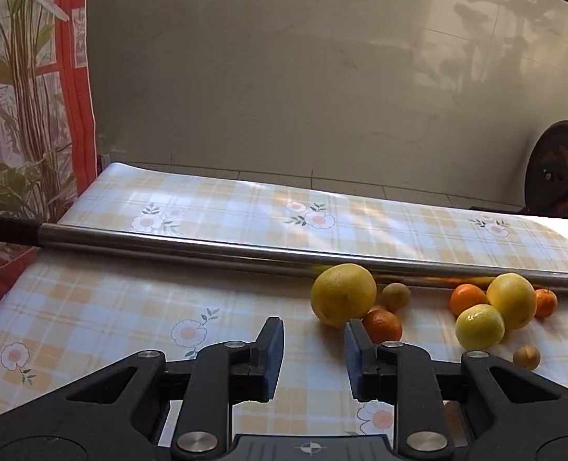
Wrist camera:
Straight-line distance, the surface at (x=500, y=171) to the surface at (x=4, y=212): one hundred seventy-seven centimetres.
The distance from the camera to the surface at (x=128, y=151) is one hundred fifty-five centimetres.
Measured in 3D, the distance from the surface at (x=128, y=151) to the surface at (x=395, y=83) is one hundred twelve centimetres.
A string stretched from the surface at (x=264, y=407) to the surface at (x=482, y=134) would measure one hundred fifty-one centimetres.
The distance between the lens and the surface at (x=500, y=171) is one hundred fifty-one centimetres.
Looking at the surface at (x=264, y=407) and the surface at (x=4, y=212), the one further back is the surface at (x=4, y=212).
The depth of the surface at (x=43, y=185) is seventy-six centimetres.
